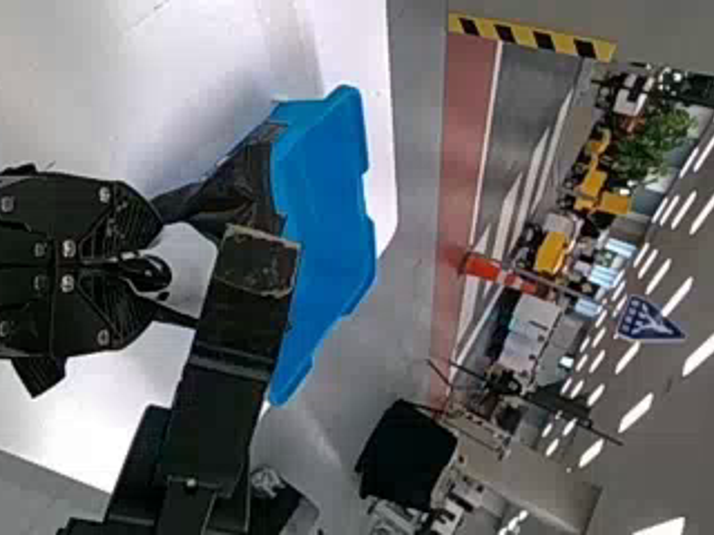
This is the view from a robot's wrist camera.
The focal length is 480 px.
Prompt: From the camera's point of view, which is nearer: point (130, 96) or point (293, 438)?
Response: point (130, 96)

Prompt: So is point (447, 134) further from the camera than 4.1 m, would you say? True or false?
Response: false

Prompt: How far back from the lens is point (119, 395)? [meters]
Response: 0.42

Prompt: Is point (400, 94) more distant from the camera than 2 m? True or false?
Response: true

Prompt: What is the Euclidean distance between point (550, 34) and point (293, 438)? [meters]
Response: 2.64

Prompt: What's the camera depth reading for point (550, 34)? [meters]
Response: 2.29

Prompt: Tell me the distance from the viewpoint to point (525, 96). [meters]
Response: 4.58

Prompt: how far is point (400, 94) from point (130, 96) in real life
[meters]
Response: 2.27

